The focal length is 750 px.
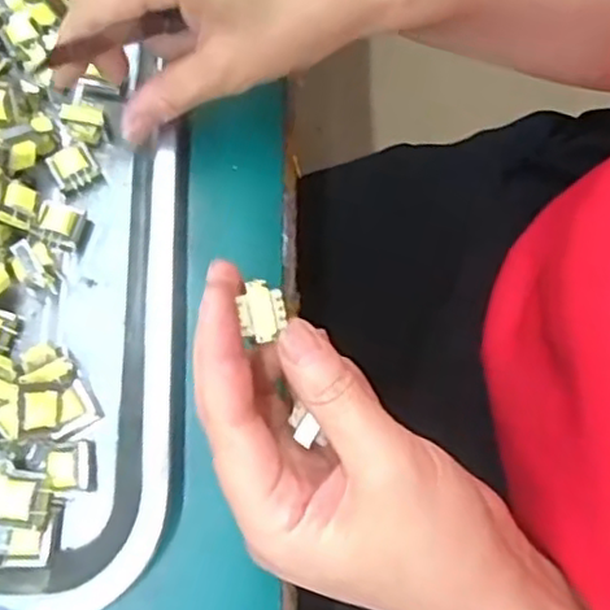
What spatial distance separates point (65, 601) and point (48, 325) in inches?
4.18

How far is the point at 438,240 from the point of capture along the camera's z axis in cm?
45.4

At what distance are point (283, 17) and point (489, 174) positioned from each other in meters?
0.244

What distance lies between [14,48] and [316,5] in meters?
0.154

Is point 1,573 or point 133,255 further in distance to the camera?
point 133,255

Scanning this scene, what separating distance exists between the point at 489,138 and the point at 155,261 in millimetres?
294

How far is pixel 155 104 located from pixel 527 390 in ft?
0.641

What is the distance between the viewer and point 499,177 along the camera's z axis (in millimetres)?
468

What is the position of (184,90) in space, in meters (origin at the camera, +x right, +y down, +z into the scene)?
(-0.049, -0.087, 0.291)

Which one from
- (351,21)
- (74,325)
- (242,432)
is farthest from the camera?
(74,325)

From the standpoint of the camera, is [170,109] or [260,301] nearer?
[260,301]

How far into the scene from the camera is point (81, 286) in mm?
326

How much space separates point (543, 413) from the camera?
0.306 meters

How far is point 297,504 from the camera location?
0.816 feet

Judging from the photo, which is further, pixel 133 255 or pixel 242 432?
pixel 133 255

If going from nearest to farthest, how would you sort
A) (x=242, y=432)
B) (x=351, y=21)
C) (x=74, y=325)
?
1. (x=242, y=432)
2. (x=351, y=21)
3. (x=74, y=325)

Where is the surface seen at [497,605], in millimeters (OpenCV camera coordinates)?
(61, 93, 257)

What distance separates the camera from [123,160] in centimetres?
33.8

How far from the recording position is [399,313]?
44.3 cm

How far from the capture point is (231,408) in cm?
24.6

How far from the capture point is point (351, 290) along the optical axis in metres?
0.445

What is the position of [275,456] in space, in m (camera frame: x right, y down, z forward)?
(-0.010, 0.047, 0.251)

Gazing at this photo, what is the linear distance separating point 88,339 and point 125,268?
0.034 meters
